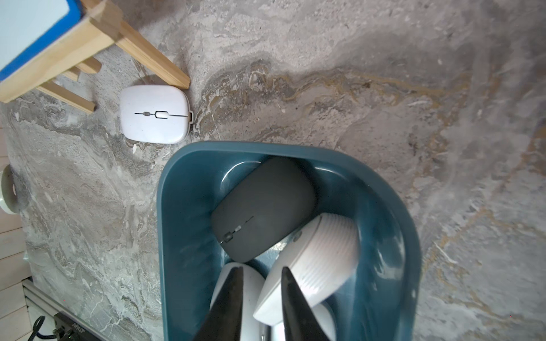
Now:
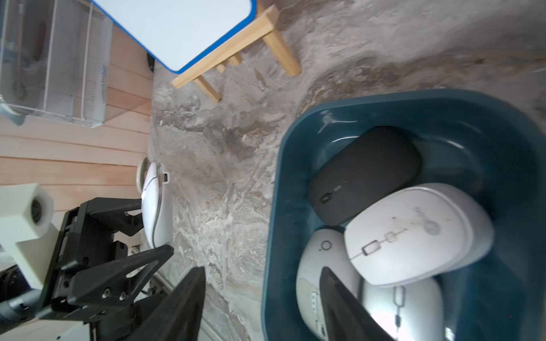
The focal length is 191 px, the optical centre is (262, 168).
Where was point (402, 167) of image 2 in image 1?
[300, 204]
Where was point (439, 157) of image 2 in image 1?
[334, 188]
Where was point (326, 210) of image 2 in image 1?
[231, 248]
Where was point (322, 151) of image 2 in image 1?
[222, 176]
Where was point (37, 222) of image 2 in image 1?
moved
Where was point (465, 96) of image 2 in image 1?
[345, 162]
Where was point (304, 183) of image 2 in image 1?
[206, 216]
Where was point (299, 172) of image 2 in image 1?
[195, 208]
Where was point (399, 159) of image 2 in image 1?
[297, 195]
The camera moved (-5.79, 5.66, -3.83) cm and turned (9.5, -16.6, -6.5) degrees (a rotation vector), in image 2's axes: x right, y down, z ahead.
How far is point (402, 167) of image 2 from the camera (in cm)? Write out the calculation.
Same point in image 1: (300, 204)
Lens distortion: small
With the camera's turn undone = (300, 204) rotated by (-9.5, 16.6, 6.5) degrees = (359, 253)
Shift in y = 253 − 167 = 86 px
Pixels from centre = 253 − 168 = 85 px
Depth = (focal length × move down − pixels from centre × move ahead) / shift = (191 × 5.66 − 85 × (-3.83)) / 86 = (1081.06 − (-325.55)) / 86 = 1406.61 / 86 = 16.4 cm
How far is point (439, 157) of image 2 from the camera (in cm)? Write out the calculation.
Same point in image 1: (334, 188)
Lens distortion: small
With the camera's turn undone = (334, 188) rotated by (-9.5, 16.6, 6.5) degrees = (406, 241)
Shift in y = 241 − 157 = 84 px
Pixels from centre = 241 − 168 = 73 px
Depth = (focal length × move down − pixels from centre × move ahead) / shift = (191 × 5.66 − 73 × (-3.83)) / 84 = (1081.06 − (-279.59)) / 84 = 1360.65 / 84 = 16.2 cm
